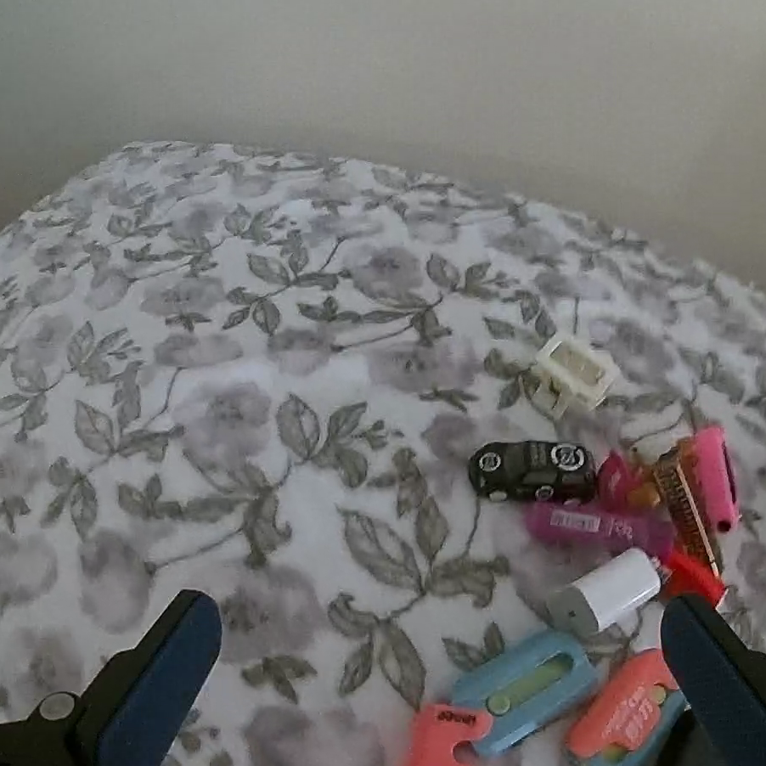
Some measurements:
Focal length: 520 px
**Would rotating the camera to the left push the black toy car further from the centre of view?**
Yes

**Moving the black toy car away from the photo's centre by pulling: which side is the puller on, left or right?**
Right

